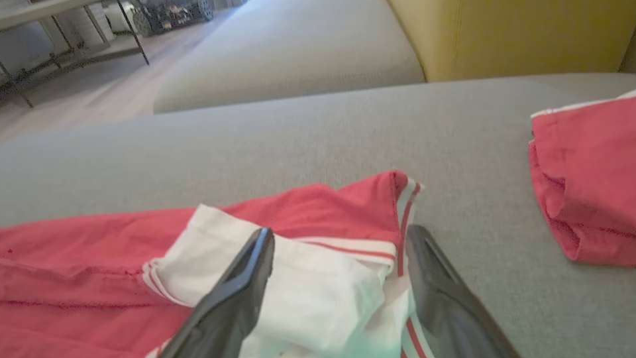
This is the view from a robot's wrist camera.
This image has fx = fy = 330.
closer: the spot at pixel [69, 222] or the spot at pixel [542, 174] - the spot at pixel [542, 174]
the spot at pixel [235, 165] camera distance - 324 millimeters
farther from viewpoint the spot at pixel [399, 192] vs the spot at pixel [232, 76] - the spot at pixel [232, 76]
depth of the spot at pixel [8, 119] - 1896 millimeters
Euclidean the spot at pixel [8, 119]–the spot at pixel [83, 317] - 2355 millimeters
Euclidean distance the spot at pixel [69, 222] to the spot at pixel [235, 165] - 149 millimeters
